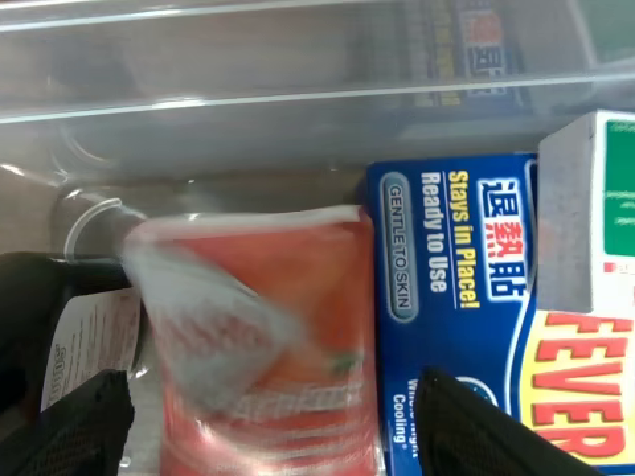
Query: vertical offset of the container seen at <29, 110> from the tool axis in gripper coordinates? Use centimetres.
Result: Up 5.6 centimetres.
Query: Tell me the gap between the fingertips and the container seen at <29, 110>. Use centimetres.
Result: Approximately 8.1 centimetres.
